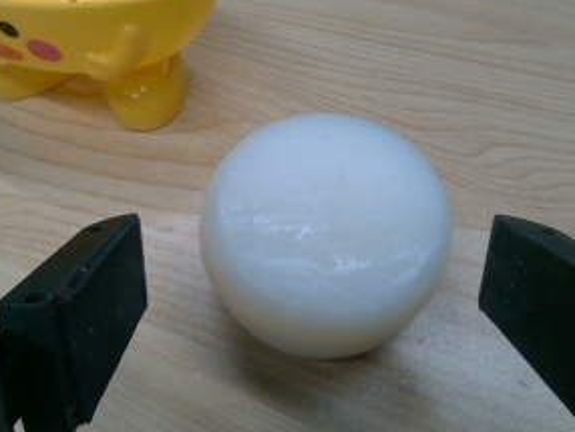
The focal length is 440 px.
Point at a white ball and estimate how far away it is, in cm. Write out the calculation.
Location: (326, 218)
Edges: (202, 236), (449, 236)
Size in the image = 449 − 202 = 247 px
True size ≈ 6.1 cm
Distance = focal length × true size / size in the image = 440 × 6.1 / 247 = 10.9 cm
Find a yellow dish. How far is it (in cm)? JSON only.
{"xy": [51, 31], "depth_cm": 12.6}
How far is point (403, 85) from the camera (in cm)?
18.3
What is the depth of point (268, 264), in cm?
10.1
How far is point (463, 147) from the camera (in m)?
0.165
